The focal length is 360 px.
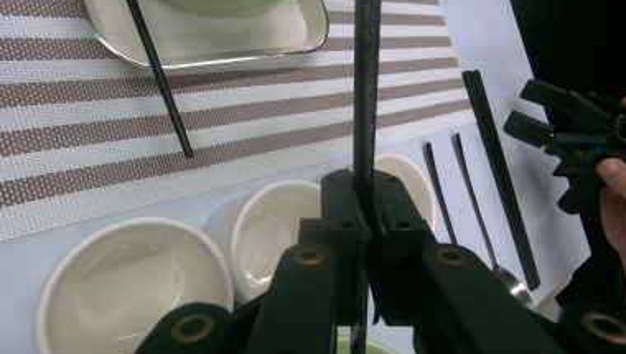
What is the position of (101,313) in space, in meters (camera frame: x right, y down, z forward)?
(-0.100, 0.065, 0.171)

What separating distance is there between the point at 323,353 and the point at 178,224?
0.335 ft

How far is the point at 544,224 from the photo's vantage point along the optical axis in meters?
0.404

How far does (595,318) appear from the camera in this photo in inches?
2.22

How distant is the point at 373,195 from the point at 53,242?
0.159 m

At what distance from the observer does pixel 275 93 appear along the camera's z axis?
0.811 ft

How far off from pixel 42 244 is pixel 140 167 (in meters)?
0.056

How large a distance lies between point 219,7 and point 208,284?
0.461 ft

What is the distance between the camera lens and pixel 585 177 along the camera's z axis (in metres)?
0.362

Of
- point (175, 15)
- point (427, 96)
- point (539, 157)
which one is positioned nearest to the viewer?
point (175, 15)

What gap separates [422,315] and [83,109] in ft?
0.624

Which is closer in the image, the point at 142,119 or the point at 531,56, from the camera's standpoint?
the point at 142,119

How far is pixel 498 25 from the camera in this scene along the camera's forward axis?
42.7 cm

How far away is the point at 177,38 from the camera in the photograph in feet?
0.702

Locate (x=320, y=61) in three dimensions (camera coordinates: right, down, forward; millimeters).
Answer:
(6, -88, 272)

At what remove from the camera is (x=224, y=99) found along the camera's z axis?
0.227 metres

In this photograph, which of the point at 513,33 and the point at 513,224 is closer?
the point at 513,224

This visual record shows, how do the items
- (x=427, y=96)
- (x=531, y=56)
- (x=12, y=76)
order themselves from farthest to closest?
(x=531, y=56), (x=427, y=96), (x=12, y=76)

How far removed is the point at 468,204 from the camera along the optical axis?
338mm

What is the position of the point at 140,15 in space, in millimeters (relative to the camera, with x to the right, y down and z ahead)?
(-88, -83, 186)

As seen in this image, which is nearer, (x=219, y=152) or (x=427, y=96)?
(x=219, y=152)

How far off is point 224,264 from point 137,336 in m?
0.075

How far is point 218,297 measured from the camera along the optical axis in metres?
0.146
